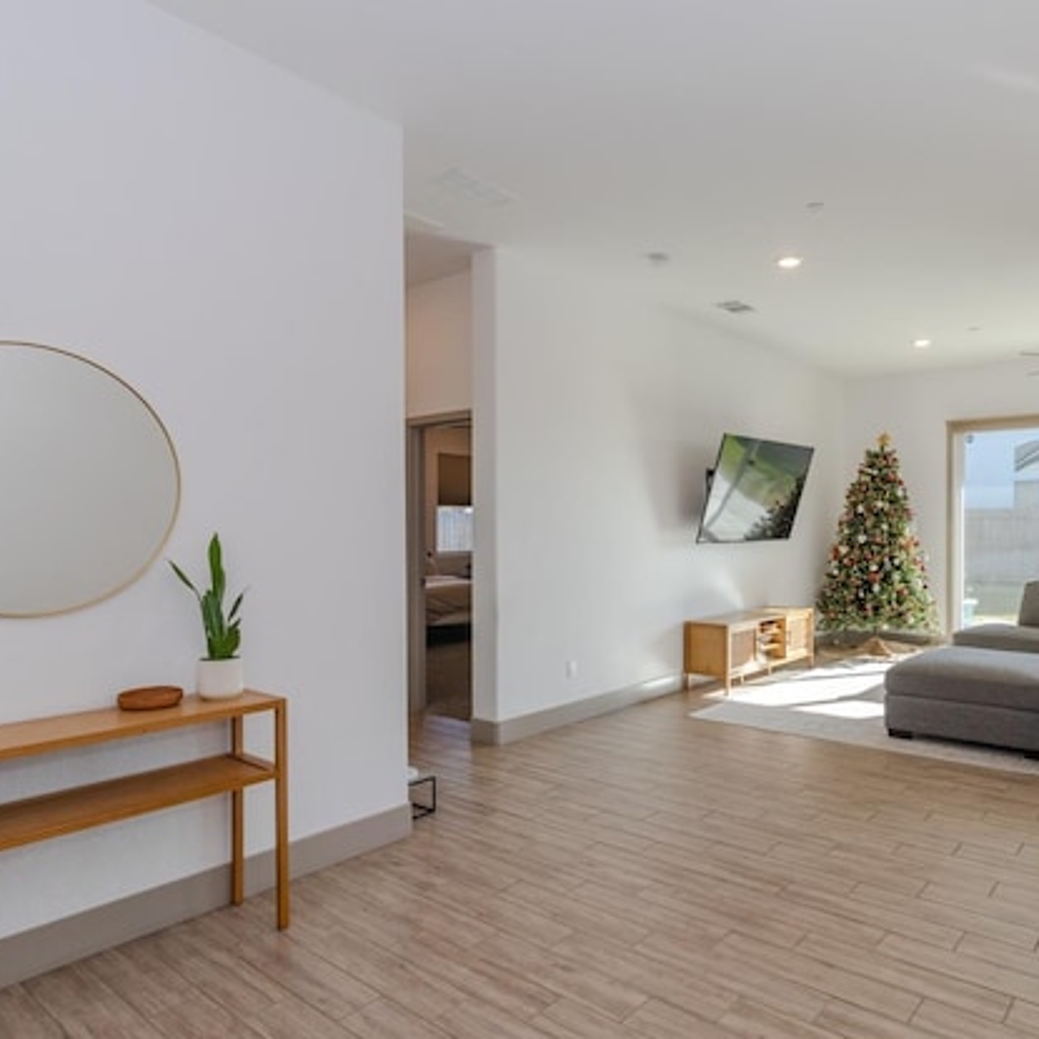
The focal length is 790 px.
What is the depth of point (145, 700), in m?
2.566
